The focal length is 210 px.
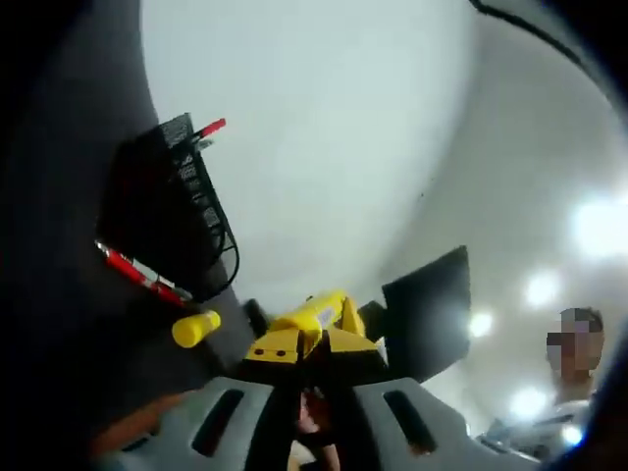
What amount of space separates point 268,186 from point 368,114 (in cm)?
48.8

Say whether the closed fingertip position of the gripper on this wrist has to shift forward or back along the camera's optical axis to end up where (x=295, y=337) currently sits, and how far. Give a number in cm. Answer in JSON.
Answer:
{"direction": "back", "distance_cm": 2.3}

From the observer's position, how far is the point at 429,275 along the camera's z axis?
24.02 inches

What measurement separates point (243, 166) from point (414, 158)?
3.289 feet

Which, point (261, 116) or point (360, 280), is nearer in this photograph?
point (261, 116)

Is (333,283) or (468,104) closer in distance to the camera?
(468,104)

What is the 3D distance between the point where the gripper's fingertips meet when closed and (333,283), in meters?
1.817

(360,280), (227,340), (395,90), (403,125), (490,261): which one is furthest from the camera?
(360,280)

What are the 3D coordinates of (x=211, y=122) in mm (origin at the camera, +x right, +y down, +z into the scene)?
(-291, -308, 443)

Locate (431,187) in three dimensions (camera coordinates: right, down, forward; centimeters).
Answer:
(97.8, -42.5, 159.5)

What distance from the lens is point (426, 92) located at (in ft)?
2.405

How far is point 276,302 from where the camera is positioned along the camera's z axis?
5.023ft

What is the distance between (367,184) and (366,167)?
0.129 metres

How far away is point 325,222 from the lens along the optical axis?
1104mm

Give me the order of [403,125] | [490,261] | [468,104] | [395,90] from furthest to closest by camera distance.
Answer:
1. [490,261]
2. [468,104]
3. [403,125]
4. [395,90]

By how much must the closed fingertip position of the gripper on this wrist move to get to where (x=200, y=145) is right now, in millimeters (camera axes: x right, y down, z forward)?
(-111, -137, 37)

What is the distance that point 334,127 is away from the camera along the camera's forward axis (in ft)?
2.237

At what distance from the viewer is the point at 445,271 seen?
0.622m

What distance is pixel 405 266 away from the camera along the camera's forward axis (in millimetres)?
2278

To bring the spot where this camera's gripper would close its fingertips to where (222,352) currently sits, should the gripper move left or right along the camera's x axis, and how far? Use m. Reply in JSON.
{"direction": "left", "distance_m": 0.143}

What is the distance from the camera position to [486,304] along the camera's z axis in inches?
56.05

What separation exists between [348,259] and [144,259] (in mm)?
1567

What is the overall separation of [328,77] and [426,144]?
86.2cm

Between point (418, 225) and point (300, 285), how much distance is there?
4.392 ft

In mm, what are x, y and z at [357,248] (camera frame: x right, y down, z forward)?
(296, 94, 1588)

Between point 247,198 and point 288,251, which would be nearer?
point 247,198

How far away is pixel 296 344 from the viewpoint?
9.4cm
